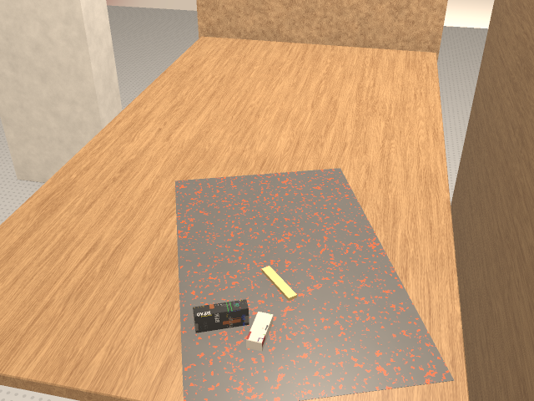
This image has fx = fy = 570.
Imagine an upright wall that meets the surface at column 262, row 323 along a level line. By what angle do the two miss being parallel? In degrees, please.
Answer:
Approximately 90°
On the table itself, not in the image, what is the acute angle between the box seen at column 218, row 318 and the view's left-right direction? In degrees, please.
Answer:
Approximately 12°
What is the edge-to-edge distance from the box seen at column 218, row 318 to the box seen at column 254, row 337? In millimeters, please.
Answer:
Approximately 11 mm
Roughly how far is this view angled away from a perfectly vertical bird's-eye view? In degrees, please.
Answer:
Approximately 57°
